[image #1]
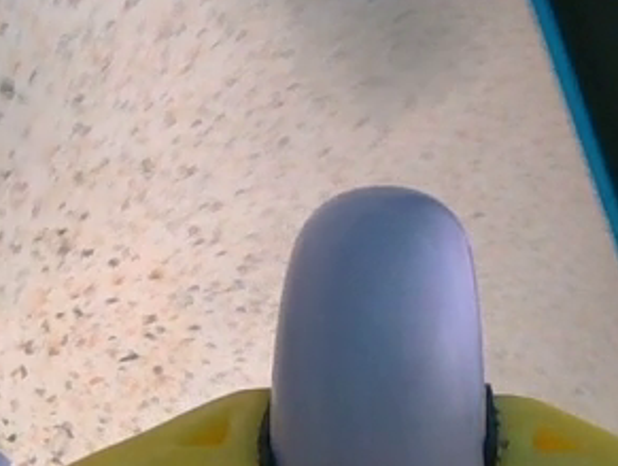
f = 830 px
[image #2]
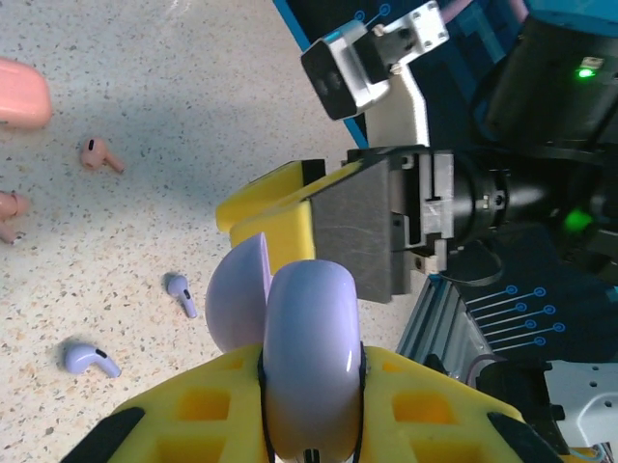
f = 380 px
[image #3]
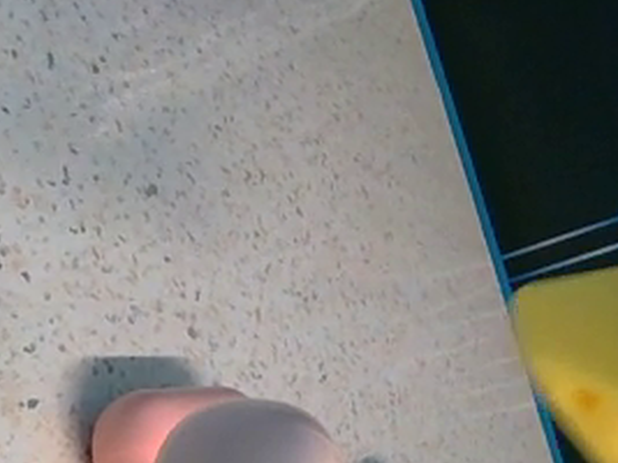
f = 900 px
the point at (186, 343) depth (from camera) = 257 millimeters
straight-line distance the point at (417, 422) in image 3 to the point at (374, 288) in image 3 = 63 millimeters
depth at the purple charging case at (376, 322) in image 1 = 74 millimeters
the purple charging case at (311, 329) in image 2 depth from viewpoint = 71 millimeters
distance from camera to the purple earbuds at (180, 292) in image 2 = 268 millimeters
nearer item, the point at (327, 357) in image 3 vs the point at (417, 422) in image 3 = The point at (327, 357) in image 3
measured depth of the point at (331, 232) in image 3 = 387 millimeters
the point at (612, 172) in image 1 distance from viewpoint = 572 millimeters
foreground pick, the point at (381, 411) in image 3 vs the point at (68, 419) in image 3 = The point at (68, 419) in image 3
